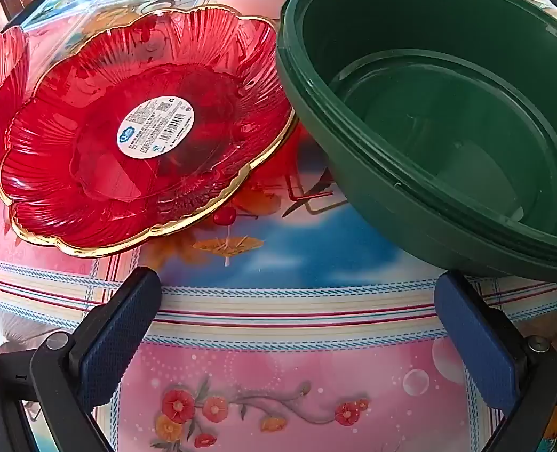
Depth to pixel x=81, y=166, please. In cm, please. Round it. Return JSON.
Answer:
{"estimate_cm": 14}
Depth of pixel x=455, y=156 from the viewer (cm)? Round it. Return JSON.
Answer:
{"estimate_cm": 13}
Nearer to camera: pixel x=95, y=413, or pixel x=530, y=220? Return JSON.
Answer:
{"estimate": "pixel x=95, y=413"}
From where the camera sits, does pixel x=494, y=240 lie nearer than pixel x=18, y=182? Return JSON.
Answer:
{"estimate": true}
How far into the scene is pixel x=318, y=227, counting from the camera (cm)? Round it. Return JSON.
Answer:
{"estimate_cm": 12}
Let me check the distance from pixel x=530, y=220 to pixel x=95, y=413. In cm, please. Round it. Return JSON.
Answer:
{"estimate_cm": 19}
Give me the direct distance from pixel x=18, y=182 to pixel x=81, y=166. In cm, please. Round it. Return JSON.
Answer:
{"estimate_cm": 3}
